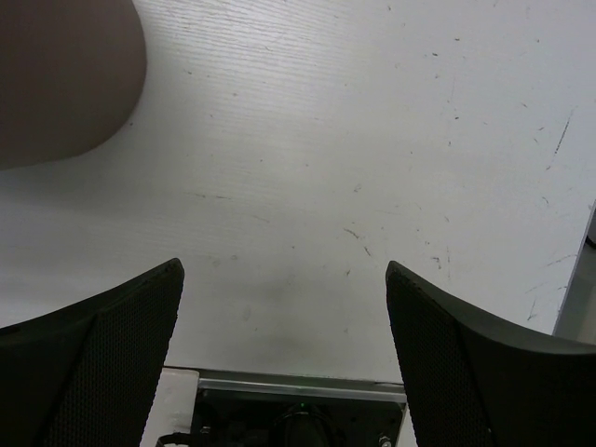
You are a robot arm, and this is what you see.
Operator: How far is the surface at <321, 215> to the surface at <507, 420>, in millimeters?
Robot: approx. 251 millimeters
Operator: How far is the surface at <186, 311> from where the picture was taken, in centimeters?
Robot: approx. 31.3 centimeters
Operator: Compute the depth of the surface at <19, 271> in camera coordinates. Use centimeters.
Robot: approx. 28.8 centimeters
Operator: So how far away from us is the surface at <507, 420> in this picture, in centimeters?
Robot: approx. 6.4 centimeters
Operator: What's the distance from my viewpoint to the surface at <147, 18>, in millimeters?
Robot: approx. 262 millimeters
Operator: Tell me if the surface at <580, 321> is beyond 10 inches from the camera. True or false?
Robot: true
